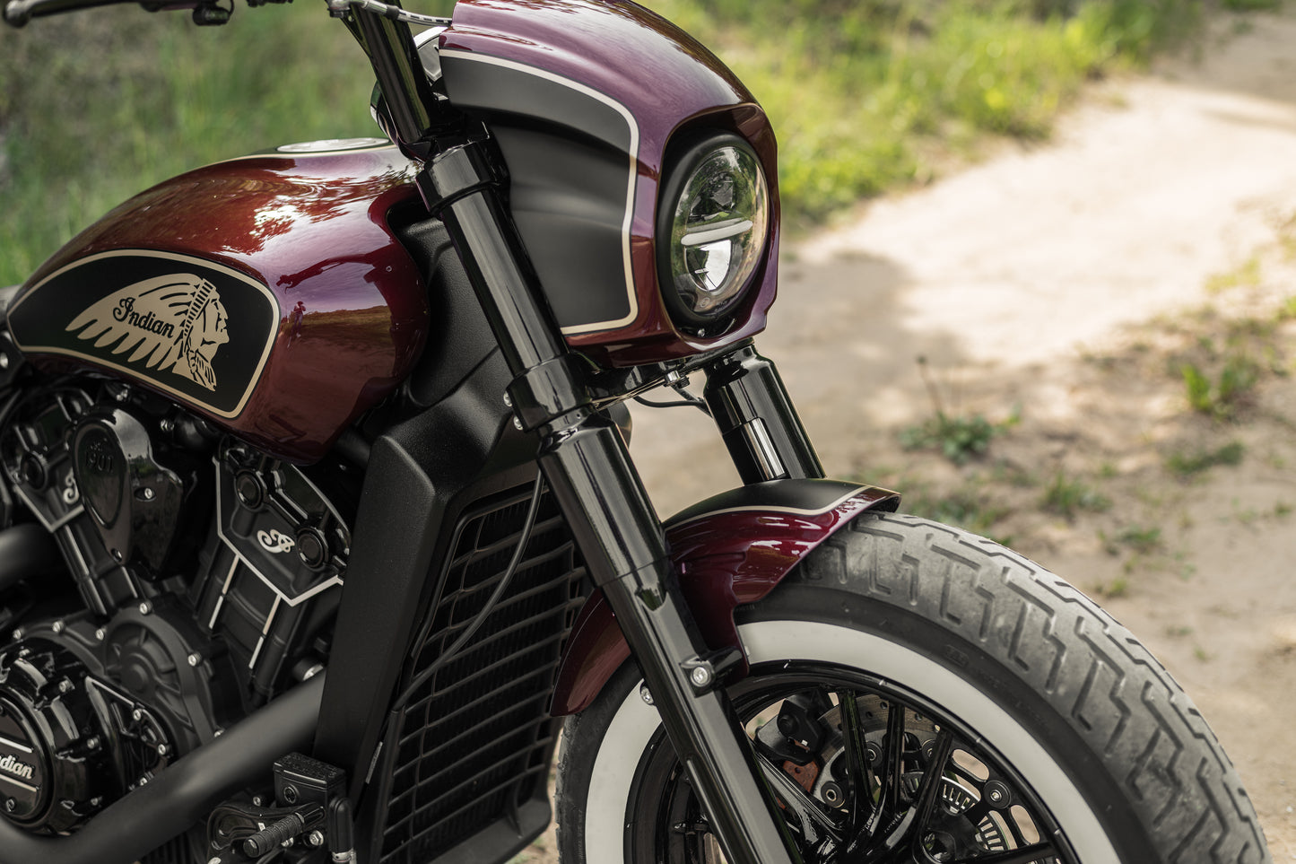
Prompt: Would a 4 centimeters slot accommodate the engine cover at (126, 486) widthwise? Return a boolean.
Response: False

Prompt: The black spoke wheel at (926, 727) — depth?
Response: Around 144 centimeters.

